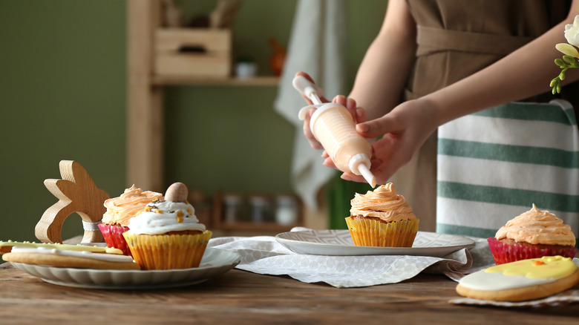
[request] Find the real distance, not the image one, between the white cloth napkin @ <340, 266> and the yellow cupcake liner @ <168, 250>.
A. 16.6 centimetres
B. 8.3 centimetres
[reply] A. 16.6 centimetres
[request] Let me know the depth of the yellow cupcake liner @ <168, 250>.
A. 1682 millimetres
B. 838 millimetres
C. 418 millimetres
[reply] B. 838 millimetres
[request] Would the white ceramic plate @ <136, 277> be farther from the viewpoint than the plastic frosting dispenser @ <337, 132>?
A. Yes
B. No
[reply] B. No
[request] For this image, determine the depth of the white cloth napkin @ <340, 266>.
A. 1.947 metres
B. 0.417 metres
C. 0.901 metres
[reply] C. 0.901 metres
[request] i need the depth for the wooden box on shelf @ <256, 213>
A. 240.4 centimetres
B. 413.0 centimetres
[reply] A. 240.4 centimetres
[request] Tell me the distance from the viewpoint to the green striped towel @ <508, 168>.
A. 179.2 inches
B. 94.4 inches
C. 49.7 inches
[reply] C. 49.7 inches
